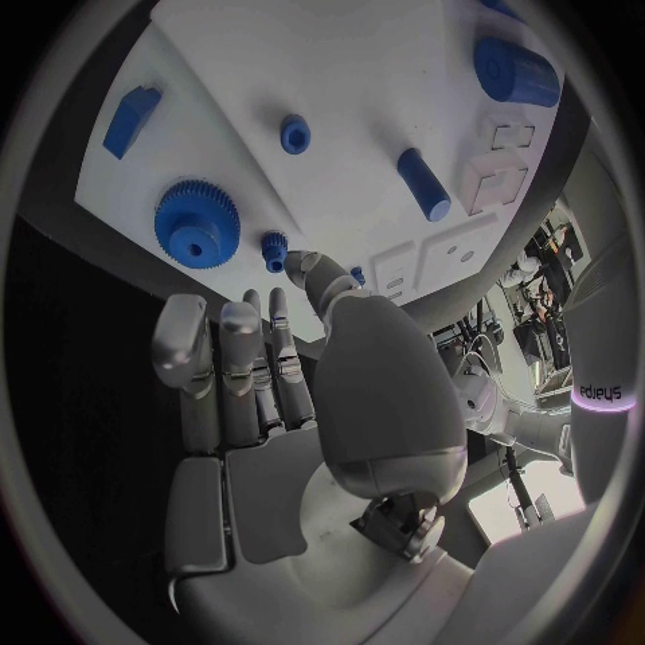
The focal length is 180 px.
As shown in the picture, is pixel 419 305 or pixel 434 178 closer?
pixel 434 178

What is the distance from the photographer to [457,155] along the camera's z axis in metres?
0.091

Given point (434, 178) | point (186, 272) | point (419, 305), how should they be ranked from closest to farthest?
point (434, 178) → point (186, 272) → point (419, 305)

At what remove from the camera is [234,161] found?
82 mm

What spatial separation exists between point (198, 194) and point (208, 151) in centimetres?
2.0

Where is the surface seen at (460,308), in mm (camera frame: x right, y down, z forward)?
(451, -34, 463)

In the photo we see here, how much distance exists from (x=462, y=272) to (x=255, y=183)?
1.045 feet

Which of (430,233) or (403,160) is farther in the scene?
(430,233)

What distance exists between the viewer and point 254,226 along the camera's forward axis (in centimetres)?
12.3

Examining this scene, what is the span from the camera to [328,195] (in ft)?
0.334

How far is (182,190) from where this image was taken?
77 mm

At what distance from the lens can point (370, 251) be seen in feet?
0.579

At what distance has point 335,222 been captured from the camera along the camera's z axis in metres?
0.121

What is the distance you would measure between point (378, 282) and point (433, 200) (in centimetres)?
14.6

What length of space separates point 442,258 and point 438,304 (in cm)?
22.7

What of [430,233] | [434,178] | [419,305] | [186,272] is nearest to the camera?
[434,178]

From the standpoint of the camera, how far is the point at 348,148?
79mm

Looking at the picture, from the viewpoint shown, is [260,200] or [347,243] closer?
[260,200]

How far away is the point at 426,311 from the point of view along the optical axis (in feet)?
1.305

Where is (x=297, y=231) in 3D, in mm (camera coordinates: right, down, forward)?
(-15, -58, 137)

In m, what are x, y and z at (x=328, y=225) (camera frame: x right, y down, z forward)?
(0.009, -0.055, 0.121)

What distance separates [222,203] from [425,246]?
0.200 metres

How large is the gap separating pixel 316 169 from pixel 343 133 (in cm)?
2.2
